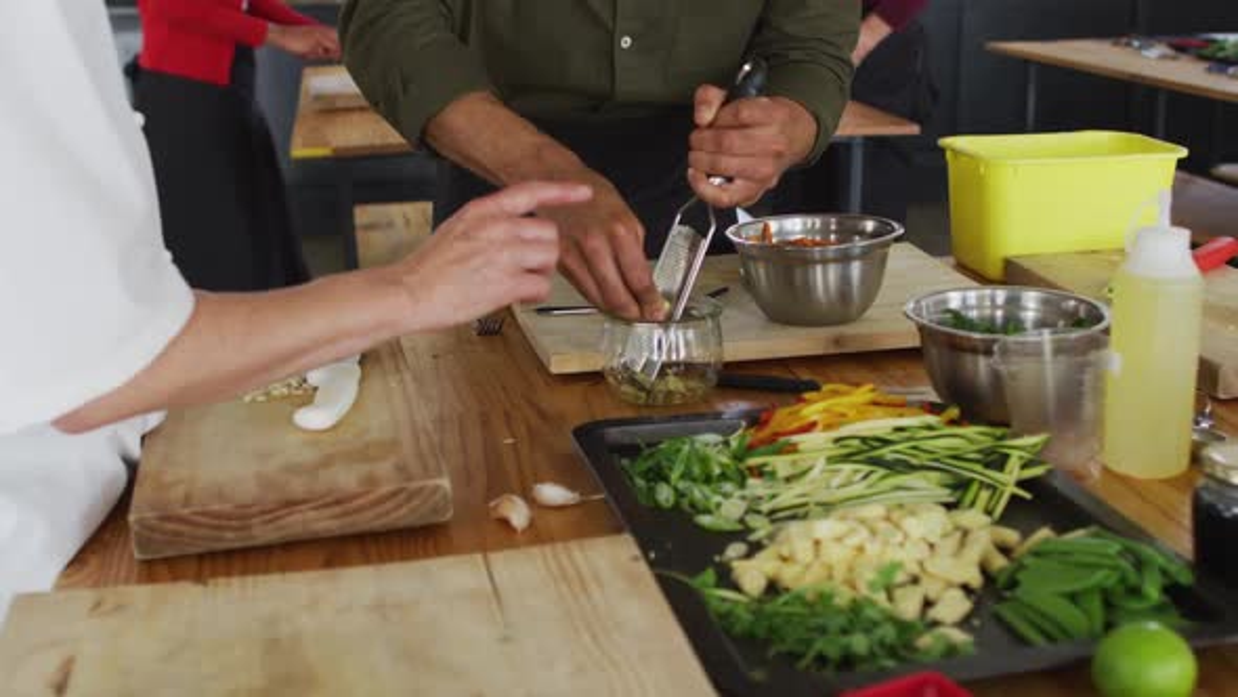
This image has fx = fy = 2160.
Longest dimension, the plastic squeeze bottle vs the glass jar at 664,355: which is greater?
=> The plastic squeeze bottle.
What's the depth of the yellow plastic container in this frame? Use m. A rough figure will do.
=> 2.1 metres.
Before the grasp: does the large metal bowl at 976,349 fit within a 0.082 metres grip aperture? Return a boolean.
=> False
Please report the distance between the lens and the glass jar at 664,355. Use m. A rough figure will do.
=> 1.7 metres.
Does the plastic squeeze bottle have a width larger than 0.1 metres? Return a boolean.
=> False
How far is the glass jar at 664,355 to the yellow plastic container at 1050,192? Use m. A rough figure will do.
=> 0.6 metres.
